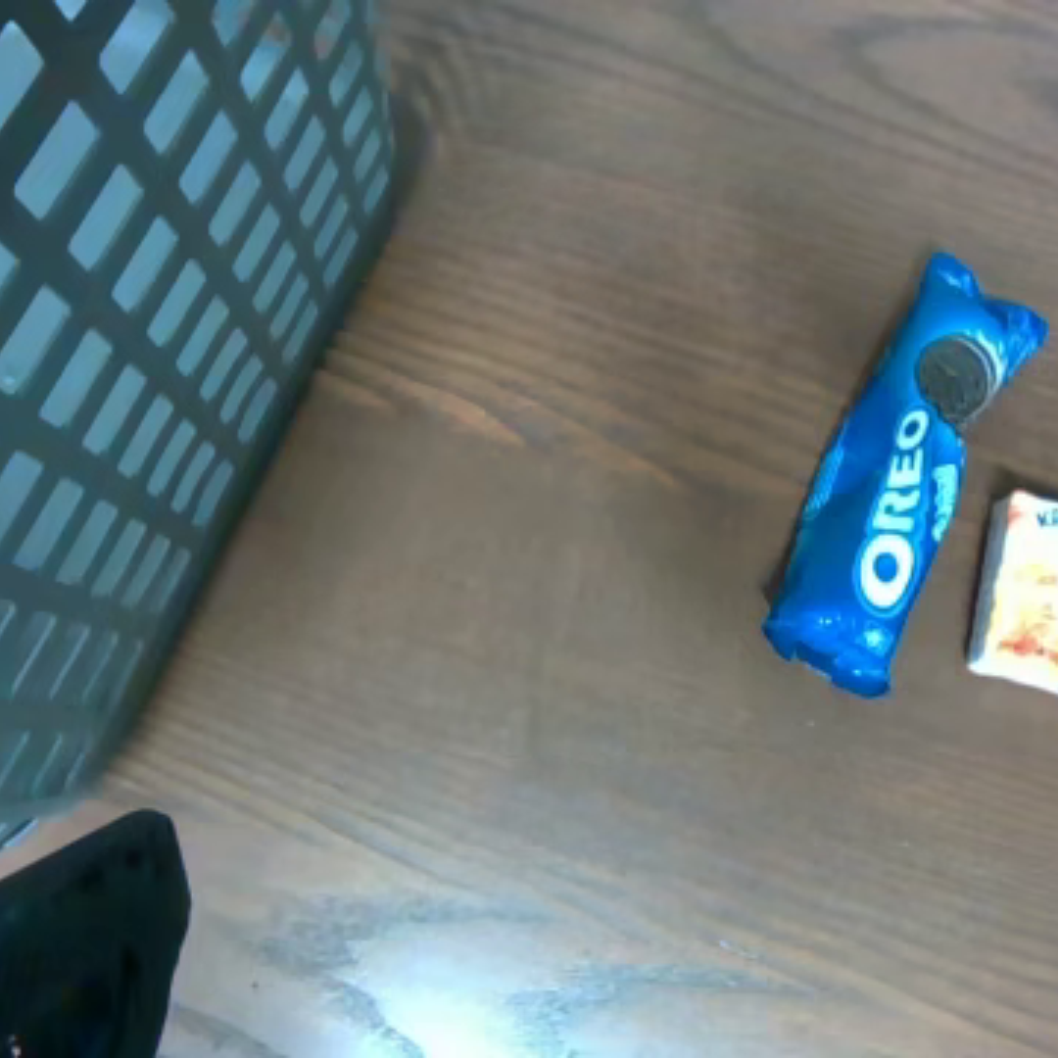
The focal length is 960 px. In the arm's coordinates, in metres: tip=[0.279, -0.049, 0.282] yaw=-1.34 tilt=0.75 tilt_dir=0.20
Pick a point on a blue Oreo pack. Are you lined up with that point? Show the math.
Blue Oreo pack: at (897, 486)
Where the gripper would land if it went straight down: (603, 829)
Gap right in the picture ≈ 0.116 m
Gap up in the picture ≈ 0.135 m
Picture right, in the arm's axes = (cos(yaw), sin(yaw)) = (cos(-1.34), sin(-1.34)) = (0.229, -0.973)
Picture up, in the arm's axes = (-sin(yaw), cos(yaw)) = (0.973, 0.229)
Move = gap right * picture right + gap up * picture up = 0.116 * (0.229, -0.973) + 0.135 * (0.973, 0.229) = (0.158, -0.082) m
New position = tip + move = (0.279, -0.049) + (0.158, -0.082) = (0.437, -0.131) m
Distance to move = sqrt(0.158^2 + (-0.082)^2) = 0.178 m
Lined up (within 0.02 m)? 0.178 >= 0.02, so no
